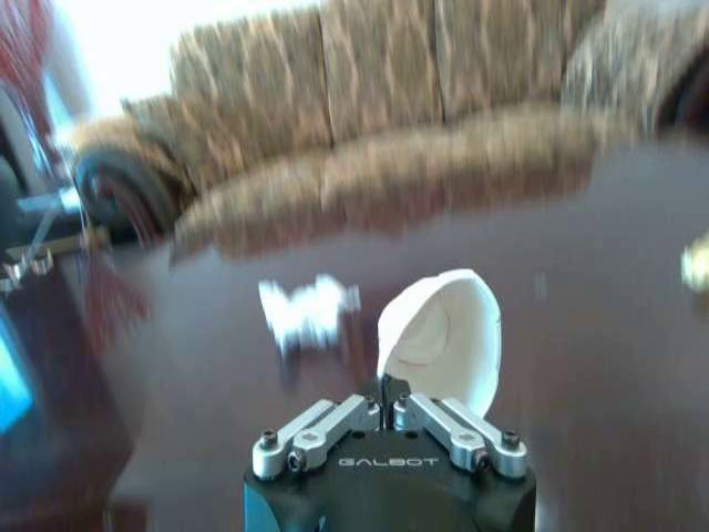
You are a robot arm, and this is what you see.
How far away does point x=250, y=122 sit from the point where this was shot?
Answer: About 1776 mm.
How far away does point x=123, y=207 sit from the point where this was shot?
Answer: About 1308 mm.
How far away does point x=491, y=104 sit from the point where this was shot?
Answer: About 1720 mm.
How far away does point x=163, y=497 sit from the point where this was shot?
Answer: About 310 mm.
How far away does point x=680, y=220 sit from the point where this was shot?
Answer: About 531 mm.
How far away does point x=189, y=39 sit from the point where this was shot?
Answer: About 1741 mm.
